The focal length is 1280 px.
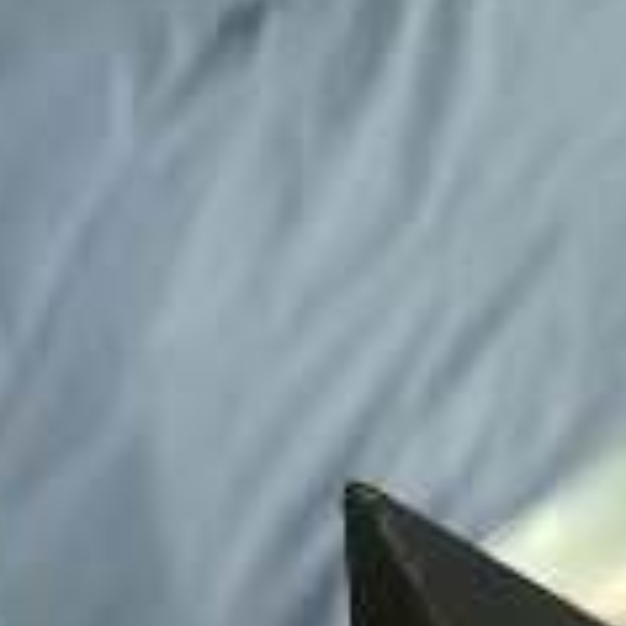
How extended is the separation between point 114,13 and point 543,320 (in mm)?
253

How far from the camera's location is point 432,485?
50.0 centimetres

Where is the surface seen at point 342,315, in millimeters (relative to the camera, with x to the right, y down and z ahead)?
(9, 1, 417)

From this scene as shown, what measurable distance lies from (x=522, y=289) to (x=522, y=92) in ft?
0.28

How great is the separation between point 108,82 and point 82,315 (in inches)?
2.60

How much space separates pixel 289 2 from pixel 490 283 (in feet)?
0.53

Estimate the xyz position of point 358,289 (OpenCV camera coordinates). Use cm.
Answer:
(1.4, -0.8, 41.6)

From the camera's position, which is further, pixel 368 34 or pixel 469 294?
pixel 469 294

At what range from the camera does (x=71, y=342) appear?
1.120 ft

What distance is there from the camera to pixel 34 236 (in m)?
0.32

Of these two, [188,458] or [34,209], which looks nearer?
[34,209]

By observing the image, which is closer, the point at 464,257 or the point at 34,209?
the point at 34,209

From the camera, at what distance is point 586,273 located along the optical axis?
0.51 m

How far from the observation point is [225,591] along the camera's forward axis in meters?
0.44

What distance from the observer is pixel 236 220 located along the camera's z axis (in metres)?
0.36

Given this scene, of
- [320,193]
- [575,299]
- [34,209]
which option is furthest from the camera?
[575,299]

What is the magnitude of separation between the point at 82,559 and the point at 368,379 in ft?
0.39

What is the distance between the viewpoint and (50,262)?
323 millimetres

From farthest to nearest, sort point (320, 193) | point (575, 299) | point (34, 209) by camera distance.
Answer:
point (575, 299) > point (320, 193) > point (34, 209)

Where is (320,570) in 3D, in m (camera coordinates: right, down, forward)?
(0.003, 0.096, 0.475)

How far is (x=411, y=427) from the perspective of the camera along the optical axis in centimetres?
47.2

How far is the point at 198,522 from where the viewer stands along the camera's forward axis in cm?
41.5
